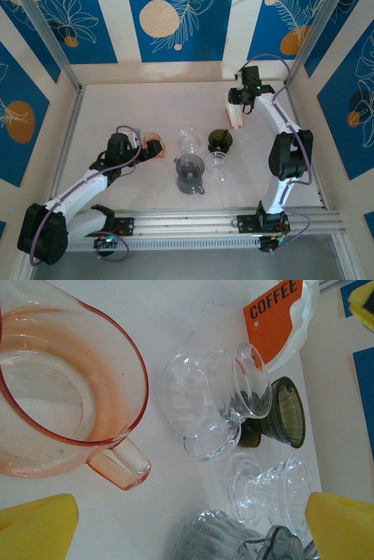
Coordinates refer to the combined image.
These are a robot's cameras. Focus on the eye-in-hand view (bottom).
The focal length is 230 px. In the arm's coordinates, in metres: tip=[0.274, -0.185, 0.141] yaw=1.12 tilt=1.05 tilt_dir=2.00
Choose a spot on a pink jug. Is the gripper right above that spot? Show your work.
Pink jug: at (64, 385)
Where the gripper would land: (70, 496)
Gap right in the image ≈ -0.017 m
Gap up in the image ≈ 0.087 m
Image right, in the arm's axes = (cos(yaw), sin(yaw)) = (cos(1.12), sin(1.12)) = (0.436, 0.900)
Image up, in the arm's axes = (-sin(yaw), cos(yaw)) = (-0.900, 0.436)
Move = gap right × image right + gap up × image up = -0.017 × (0.436, 0.900) + 0.087 × (-0.900, 0.436) = (-0.086, 0.023) m
Target = tip + move = (0.274, -0.185) + (-0.086, 0.023) = (0.188, -0.162) m
Length of the move = √((-0.086)² + 0.023²) = 0.089 m
Lined up (within 0.02 m)? 0.089 ≥ 0.02, so no
